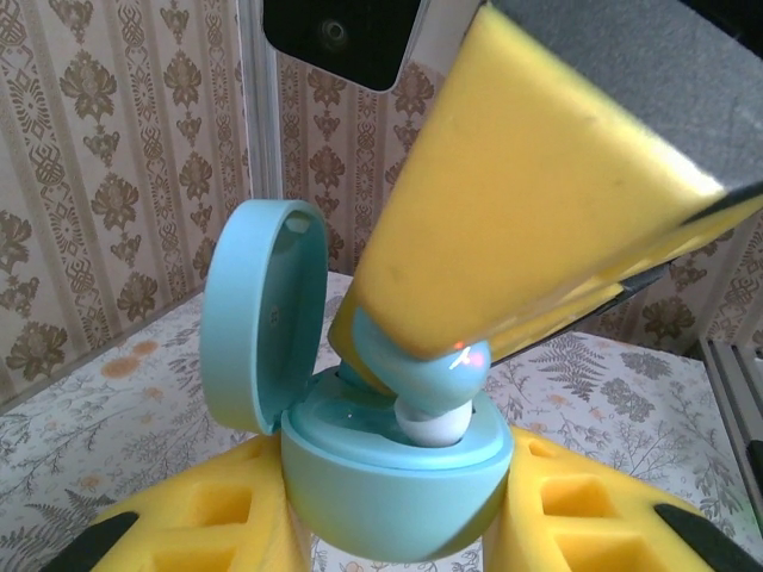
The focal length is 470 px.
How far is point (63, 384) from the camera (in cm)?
51.4
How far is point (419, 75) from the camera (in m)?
0.665
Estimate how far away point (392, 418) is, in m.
0.072
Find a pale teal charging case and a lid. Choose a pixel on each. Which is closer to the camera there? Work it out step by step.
Pale teal charging case: at (388, 499), depth ~ 6.1 cm
Lid: at (274, 310), depth ~ 8.9 cm
Depths: 6.1 < 8.9
Closer: pale teal charging case
